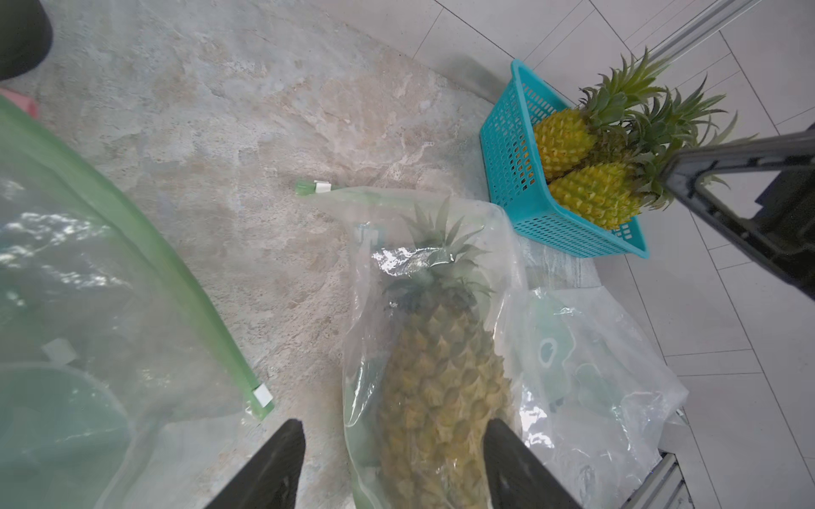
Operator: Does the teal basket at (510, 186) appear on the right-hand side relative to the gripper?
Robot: Yes.
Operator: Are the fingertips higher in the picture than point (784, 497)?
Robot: Yes.
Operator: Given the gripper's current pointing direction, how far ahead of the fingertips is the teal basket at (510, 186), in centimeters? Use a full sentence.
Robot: The fingertips would draw level with the teal basket at (510, 186) after a forward move of 36.9 centimeters.
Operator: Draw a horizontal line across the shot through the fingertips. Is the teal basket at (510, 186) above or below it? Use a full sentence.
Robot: In the shot, the teal basket at (510, 186) is above the fingertips.
